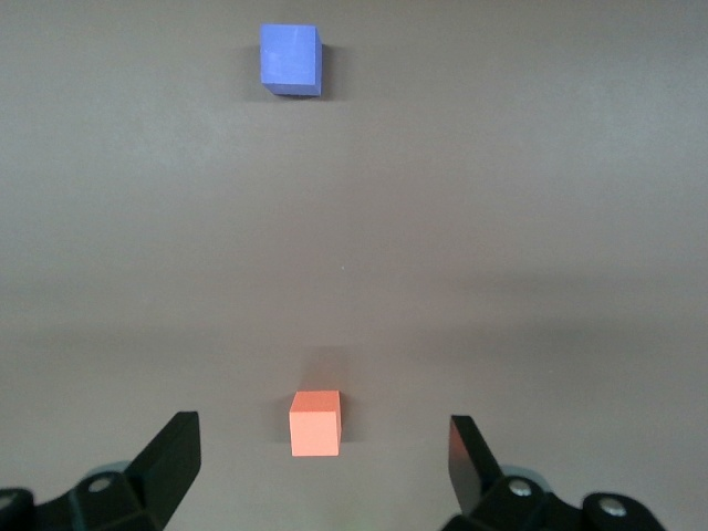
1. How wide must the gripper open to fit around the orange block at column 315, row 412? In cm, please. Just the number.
6.4
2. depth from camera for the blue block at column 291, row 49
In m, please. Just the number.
0.458
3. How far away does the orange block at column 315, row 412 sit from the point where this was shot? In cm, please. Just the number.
55.2
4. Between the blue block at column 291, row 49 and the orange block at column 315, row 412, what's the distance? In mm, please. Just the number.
433
